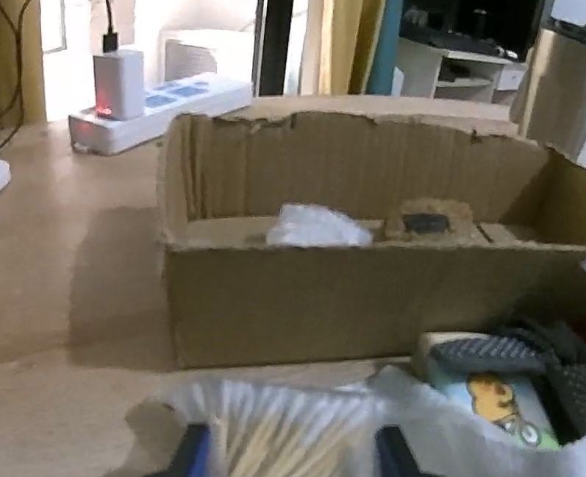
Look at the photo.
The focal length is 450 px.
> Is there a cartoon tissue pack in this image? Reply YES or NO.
YES.
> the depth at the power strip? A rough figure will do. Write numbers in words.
Thirty-eight centimetres.
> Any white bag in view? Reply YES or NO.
YES.
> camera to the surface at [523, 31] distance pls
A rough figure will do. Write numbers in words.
One hundred fifty-four centimetres.
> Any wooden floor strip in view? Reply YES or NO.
NO.
